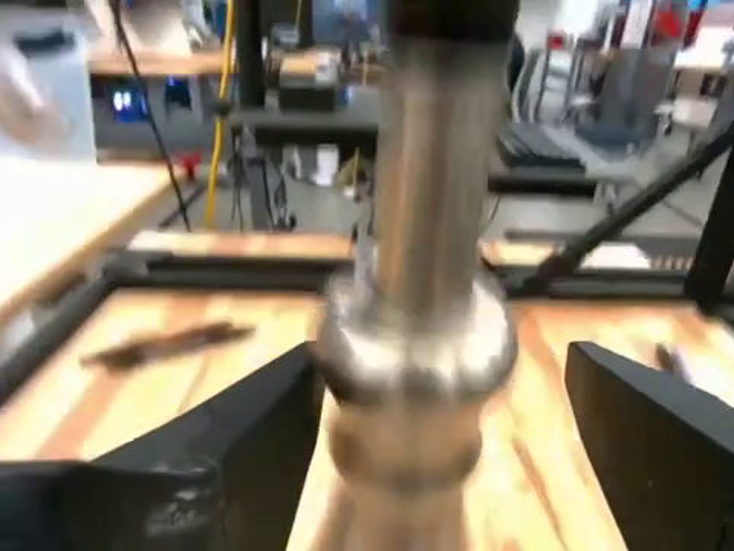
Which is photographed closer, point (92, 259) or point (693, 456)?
point (693, 456)

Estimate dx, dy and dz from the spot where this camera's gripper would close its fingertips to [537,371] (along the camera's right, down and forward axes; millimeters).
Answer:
(152, 75, 373)

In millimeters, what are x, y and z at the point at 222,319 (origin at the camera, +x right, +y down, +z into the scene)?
(-155, 47, 549)

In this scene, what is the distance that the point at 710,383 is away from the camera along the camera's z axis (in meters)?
0.470

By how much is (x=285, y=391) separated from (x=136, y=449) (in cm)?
2.4

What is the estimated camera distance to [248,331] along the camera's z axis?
0.529m

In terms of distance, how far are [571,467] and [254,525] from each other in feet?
1.197

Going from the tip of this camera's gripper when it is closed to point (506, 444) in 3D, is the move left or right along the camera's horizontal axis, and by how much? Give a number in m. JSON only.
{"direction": "right", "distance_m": 0.095}

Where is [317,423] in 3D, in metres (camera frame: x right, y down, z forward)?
(-0.010, 0.030, 0.101)

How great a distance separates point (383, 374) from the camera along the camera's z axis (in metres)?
0.087

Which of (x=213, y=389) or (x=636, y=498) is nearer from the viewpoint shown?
(x=636, y=498)

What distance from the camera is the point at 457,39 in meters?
0.071

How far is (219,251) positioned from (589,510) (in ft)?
1.782

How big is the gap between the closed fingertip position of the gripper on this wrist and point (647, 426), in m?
0.043

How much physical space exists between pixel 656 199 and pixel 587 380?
56.9 cm

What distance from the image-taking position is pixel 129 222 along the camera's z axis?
2.634ft

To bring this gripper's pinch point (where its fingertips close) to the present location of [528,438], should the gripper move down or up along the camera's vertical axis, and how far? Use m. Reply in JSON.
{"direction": "down", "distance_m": 0.115}

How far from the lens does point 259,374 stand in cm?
8.8

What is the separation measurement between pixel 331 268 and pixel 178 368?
231mm

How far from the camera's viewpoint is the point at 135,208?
32.33 inches

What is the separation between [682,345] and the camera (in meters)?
0.528

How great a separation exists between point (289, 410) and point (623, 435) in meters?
0.057

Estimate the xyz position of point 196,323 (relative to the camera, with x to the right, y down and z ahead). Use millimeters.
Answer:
(-180, 51, 541)

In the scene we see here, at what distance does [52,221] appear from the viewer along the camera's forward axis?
2.467ft

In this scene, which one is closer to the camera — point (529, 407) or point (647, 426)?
point (647, 426)

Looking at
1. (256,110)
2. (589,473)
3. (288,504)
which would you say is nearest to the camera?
(288,504)

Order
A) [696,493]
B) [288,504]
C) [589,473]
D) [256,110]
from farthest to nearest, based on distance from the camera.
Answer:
[256,110] > [589,473] > [288,504] > [696,493]
